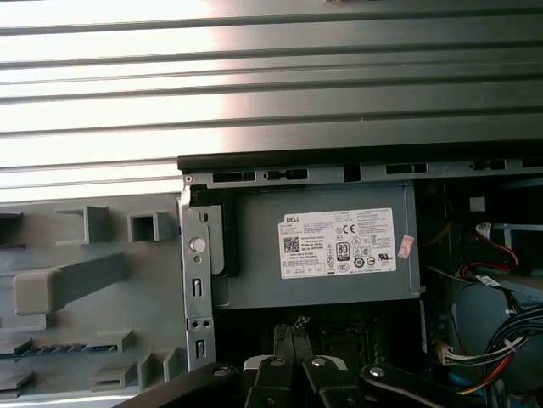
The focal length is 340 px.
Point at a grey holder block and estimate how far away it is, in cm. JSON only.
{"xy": [42, 291], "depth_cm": 23.1}
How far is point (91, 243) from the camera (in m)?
0.337
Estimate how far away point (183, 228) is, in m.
0.210
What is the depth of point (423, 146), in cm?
21.7
